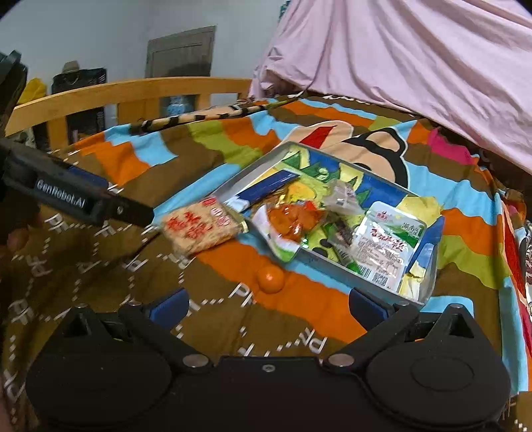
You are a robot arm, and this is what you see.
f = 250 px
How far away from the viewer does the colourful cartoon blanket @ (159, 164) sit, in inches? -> About 15.3 in
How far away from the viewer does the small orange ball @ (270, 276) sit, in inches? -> About 11.3 in
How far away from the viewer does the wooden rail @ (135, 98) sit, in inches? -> About 19.5 in
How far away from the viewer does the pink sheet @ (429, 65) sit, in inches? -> About 19.3 in
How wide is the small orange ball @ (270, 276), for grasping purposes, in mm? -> About 31 mm
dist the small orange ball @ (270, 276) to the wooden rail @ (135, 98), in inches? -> About 21.7 in
